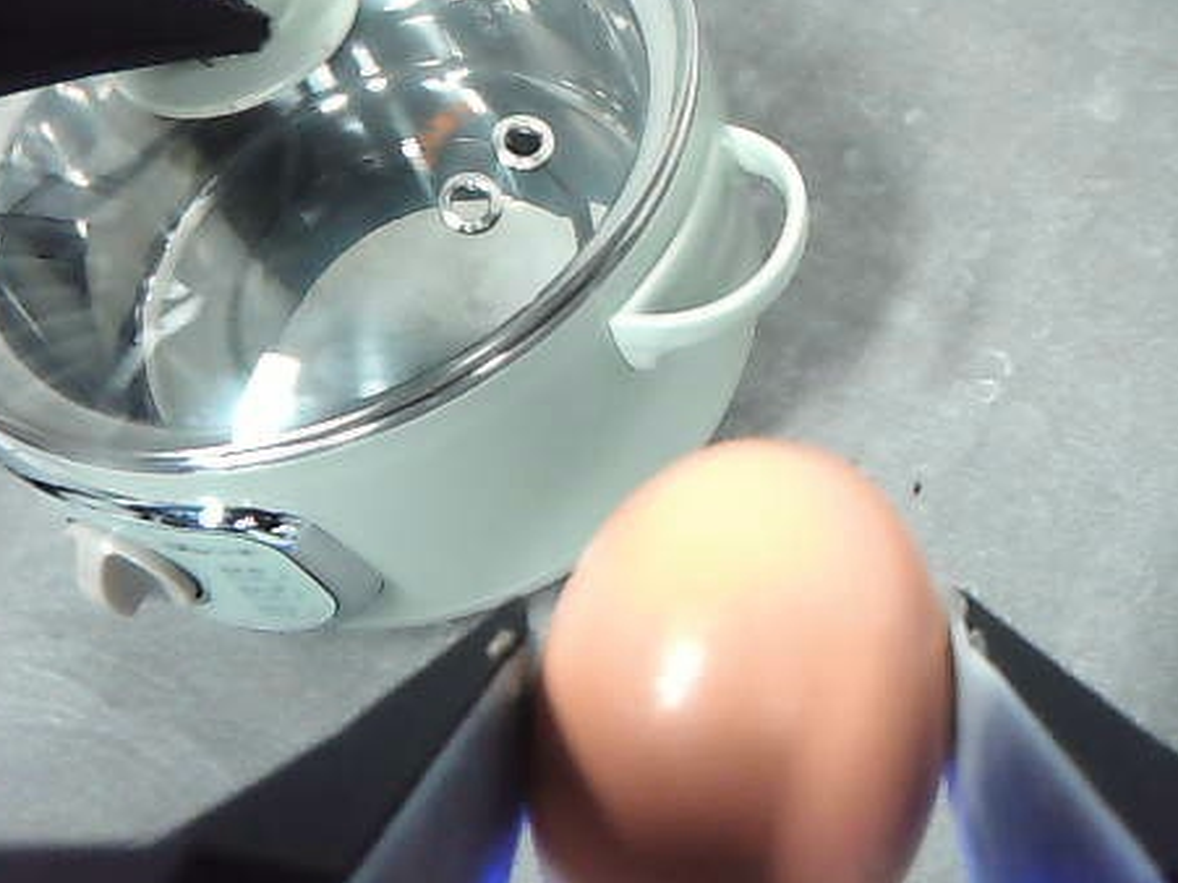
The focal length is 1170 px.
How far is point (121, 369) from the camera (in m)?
0.385
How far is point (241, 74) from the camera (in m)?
0.300
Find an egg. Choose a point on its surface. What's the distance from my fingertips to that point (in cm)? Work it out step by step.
Where the fingertips would meet: at (737, 628), depth: about 13.4 cm
Egg: at (745, 693), depth: about 10.2 cm
Forward = object depth - fingertip depth = 10.2 - 13.4 = -3.2 cm
Right of the fingertips: about 0.1 cm
Down from the fingertips: about 0.0 cm
Total distance = sqrt(forward^2 + right^2 + down^2) = sqrt((-3.2)^2 + 0.1^2 + 0.0^2) = 3.2 cm
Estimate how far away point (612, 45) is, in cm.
37.5
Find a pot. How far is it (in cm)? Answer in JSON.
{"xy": [338, 314], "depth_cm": 43.2}
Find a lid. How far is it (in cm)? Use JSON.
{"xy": [147, 288], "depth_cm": 41.9}
